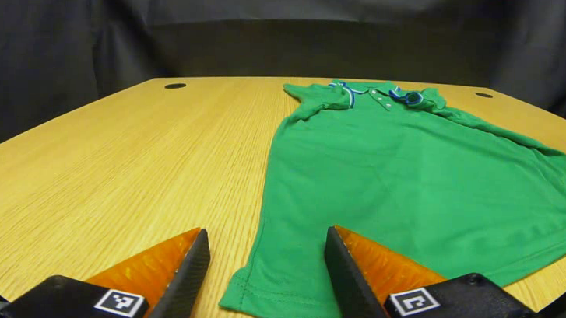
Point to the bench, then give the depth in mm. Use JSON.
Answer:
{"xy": [106, 170], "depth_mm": 212}

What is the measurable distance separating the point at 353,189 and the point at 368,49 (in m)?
0.546

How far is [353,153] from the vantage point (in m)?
0.250

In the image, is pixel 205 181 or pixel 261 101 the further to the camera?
pixel 261 101

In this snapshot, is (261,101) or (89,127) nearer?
(89,127)

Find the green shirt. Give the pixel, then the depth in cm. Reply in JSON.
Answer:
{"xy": [402, 186], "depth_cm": 19.8}

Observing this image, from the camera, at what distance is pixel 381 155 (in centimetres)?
24.5

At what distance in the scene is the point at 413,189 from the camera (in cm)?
19.4

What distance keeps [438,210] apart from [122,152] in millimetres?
321

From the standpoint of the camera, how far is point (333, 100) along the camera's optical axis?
1.276 feet

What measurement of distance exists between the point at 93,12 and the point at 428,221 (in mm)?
957

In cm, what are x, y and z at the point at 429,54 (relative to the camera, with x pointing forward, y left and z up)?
(57.1, -43.1, 32.7)

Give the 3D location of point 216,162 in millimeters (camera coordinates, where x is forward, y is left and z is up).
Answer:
(239, 65, -5)

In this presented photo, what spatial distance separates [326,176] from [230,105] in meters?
0.259

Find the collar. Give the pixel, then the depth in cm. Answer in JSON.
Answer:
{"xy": [374, 94], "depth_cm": 43.7}

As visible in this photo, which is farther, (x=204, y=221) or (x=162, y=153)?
(x=162, y=153)

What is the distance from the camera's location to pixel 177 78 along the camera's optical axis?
2.042ft

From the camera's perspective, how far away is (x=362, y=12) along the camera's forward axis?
52.1 cm

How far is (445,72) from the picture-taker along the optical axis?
0.599 m

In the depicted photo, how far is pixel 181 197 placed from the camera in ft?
0.623
